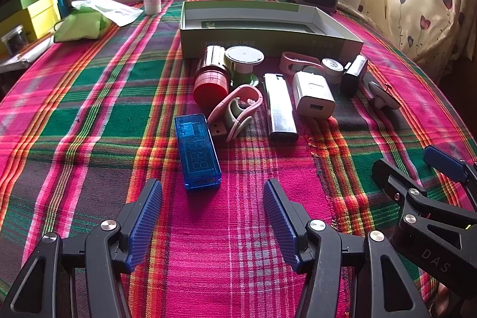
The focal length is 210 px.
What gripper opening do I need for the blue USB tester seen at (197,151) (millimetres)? 22 millimetres
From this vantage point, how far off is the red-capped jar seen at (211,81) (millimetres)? 156 millimetres
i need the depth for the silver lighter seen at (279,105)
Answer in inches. 6.5 inches
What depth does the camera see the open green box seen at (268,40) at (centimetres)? 21.7 centimetres
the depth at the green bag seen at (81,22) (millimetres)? 271 millimetres
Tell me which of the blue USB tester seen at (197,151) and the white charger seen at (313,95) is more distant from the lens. the white charger
